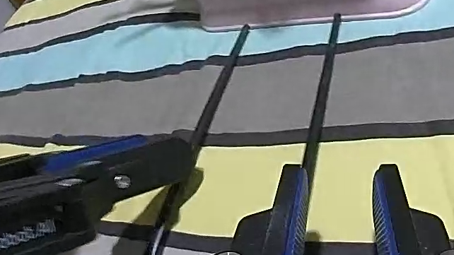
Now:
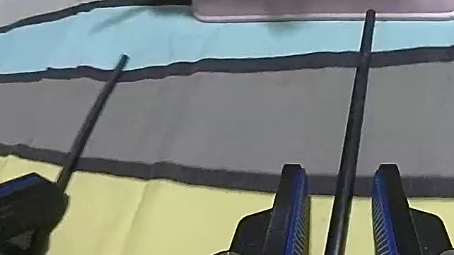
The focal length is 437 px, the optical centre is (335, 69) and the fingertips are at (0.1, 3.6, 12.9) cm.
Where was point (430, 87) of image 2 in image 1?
[380, 64]
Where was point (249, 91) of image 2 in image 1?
[246, 77]
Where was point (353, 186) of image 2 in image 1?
[320, 136]
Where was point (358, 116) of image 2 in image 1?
[325, 88]
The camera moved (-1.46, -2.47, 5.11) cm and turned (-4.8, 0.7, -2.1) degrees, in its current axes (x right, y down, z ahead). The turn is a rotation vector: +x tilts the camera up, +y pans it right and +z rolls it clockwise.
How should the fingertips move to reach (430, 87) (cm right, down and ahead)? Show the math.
In image 1: (380, 64)
Lens distortion: small
Without the rotation = (380, 64) rotated by (4.8, -0.7, 2.1) degrees = (376, 29)
Shift in y = 29 - 87 = -58 px
Pixels from centre = 29 - 69 = -40 px
Depth = (focal length * move down - pixels from centre * move ahead) / shift = (437 * (-2.47) - (-40) * 5.11) / (-58) = (-1079.39 - (-204.4)) / (-58) = -874.99 / (-58) = 15.1 cm
Right of the camera = (x - centre x) * depth / focal length = (430 - 335) * 15.1 / 437 = 3.3 cm
Down from the camera = (y - centre y) * depth / focal length = (87 - 69) * 15.1 / 437 = 0.6 cm
From the fingertips = (right, down, depth) - fingertips = (3.3, 0.6, 15.1) - (0.1, 3.6, 12.9) = (3.2, -3.0, 2.2) cm
Would closing now pinch that exact spot? no
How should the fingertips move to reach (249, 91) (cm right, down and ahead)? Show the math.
In image 1: (246, 77)
Lens distortion: small
Without the rotation = (246, 77) rotated by (4.8, -0.7, 2.1) degrees = (241, 37)
Shift in y = 37 - 91 = -54 px
Pixels from centre = 37 - 69 = -32 px
Depth = (focal length * move down - pixels from centre * move ahead) / shift = (437 * (-2.47) - (-32) * 5.11) / (-54) = (-1079.39 - (-163.52)) / (-54) = -915.87 / (-54) = 17.0 cm
Right of the camera = (x - centre x) * depth / focal length = (249 - 335) * 17.0 / 437 = -3.3 cm
Down from the camera = (y - centre y) * depth / focal length = (91 - 69) * 17.0 / 437 = 0.9 cm
From the fingertips = (right, down, depth) - fingertips = (-3.3, 0.9, 17.0) - (0.1, 3.6, 12.9) = (-3.4, -2.7, 4.1) cm
Would closing now pinch that exact spot? no
